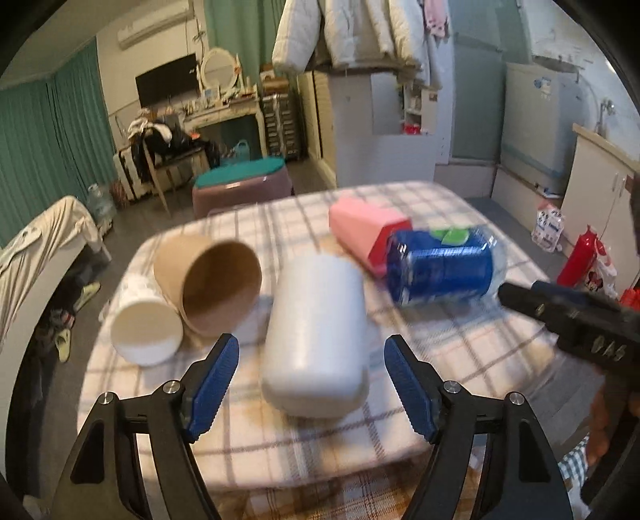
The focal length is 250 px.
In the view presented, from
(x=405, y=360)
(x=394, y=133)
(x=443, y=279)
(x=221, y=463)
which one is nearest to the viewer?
(x=405, y=360)

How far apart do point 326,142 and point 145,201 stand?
6.399 ft

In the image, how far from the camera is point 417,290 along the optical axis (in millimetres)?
181

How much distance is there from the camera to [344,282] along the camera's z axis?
0.162 meters

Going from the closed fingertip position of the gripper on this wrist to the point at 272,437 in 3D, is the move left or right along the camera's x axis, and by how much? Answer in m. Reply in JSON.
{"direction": "left", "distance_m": 0.026}

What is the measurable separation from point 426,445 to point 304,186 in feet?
5.798

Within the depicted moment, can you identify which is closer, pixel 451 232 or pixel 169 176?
pixel 451 232

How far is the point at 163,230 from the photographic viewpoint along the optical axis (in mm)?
1517

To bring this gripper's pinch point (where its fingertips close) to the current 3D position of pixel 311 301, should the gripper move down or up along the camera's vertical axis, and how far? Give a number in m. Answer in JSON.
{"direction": "up", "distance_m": 0.019}

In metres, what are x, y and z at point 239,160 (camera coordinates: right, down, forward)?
(-0.549, -0.871, 1.690)

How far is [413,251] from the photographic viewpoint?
17.8cm

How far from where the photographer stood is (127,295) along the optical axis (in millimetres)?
177

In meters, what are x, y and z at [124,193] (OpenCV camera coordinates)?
(-2.047, -0.885, 2.027)

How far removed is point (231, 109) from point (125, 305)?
2.192 metres

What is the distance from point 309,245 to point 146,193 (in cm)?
262.7

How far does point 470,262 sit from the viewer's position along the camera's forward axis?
171mm

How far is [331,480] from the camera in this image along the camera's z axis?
0.120 meters

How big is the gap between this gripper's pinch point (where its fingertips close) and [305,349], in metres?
0.009

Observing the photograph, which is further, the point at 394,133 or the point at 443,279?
the point at 394,133

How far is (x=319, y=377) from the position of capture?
112mm

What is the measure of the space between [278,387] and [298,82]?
8.113ft

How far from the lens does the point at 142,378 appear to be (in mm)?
181

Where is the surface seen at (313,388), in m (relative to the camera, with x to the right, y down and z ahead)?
(0.001, 0.056, 0.112)

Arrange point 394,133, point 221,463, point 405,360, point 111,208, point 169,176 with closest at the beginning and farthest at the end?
point 405,360
point 221,463
point 394,133
point 169,176
point 111,208

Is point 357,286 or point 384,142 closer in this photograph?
point 357,286

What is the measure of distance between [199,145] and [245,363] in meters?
1.699

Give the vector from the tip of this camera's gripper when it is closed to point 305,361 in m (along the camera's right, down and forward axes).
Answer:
(-0.002, 0.009, -0.013)
